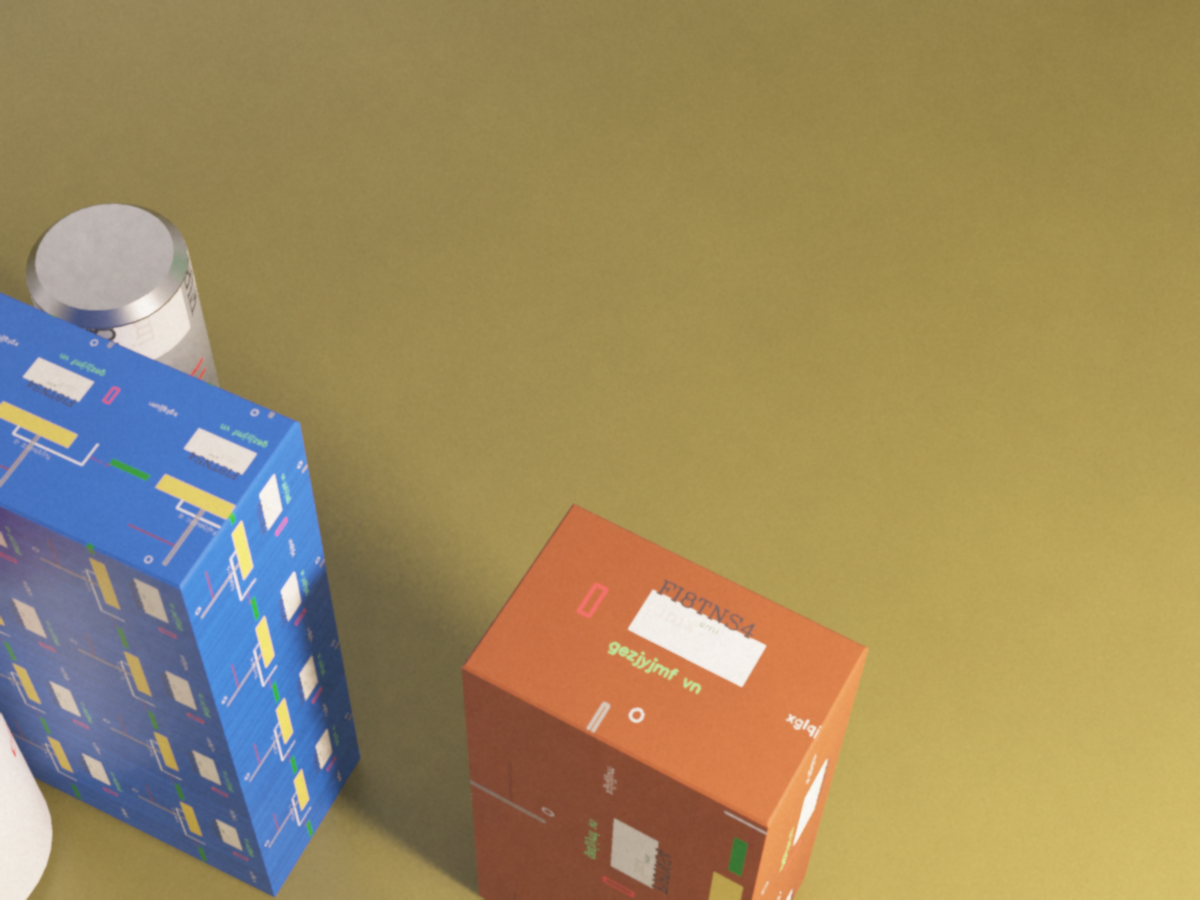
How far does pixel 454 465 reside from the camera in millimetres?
780

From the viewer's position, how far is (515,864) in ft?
2.101

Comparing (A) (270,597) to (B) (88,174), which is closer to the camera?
(A) (270,597)

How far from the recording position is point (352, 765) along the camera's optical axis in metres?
0.704

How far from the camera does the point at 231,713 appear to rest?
574mm

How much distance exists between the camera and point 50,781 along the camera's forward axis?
2.289 feet

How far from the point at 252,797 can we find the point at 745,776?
17.3 cm

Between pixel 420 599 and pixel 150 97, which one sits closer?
pixel 420 599

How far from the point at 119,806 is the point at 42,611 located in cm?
13.8

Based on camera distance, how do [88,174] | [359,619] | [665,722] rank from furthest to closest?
1. [88,174]
2. [359,619]
3. [665,722]

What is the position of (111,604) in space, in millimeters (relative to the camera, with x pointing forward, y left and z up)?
(538, 130, -41)

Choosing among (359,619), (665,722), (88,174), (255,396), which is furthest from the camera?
(88,174)

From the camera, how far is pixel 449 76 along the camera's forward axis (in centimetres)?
89.5

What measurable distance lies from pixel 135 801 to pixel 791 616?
0.810ft

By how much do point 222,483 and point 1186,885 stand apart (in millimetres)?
370

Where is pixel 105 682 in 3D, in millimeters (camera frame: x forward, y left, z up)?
(589, 145, -68)

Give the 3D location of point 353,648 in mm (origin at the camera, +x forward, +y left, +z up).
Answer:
(735, 90, -72)

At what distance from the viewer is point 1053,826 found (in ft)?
2.303

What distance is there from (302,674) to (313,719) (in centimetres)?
3.2

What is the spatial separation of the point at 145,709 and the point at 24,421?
103 mm

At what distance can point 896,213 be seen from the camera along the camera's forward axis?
0.856 m

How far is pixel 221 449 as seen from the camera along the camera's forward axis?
53.0 cm
